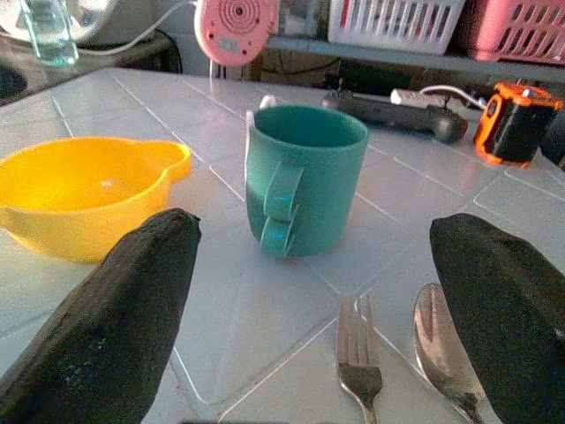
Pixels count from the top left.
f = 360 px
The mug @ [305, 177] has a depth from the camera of 198 mm.
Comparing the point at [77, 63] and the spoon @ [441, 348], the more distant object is the point at [77, 63].
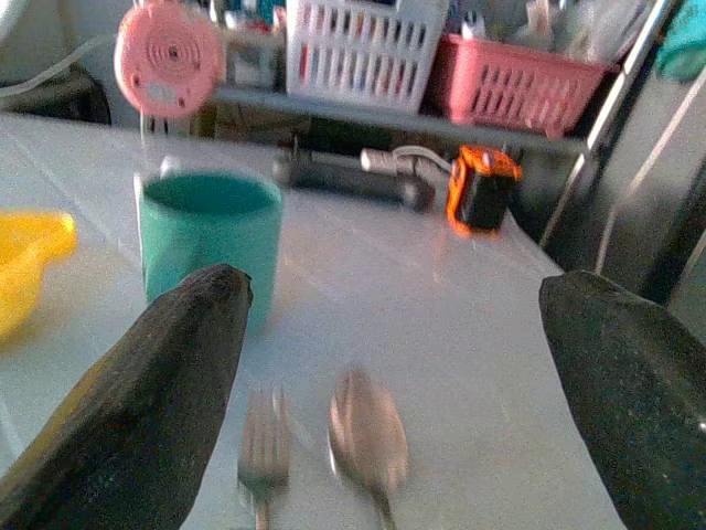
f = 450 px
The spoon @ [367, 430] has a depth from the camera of 212 mm.
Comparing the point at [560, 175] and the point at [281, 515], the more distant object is the point at [560, 175].
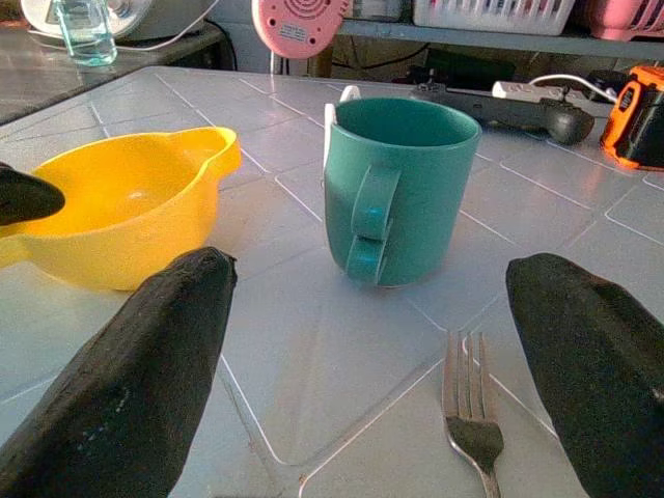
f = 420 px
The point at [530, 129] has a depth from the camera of 450 mm.
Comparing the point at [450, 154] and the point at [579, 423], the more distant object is the point at [450, 154].
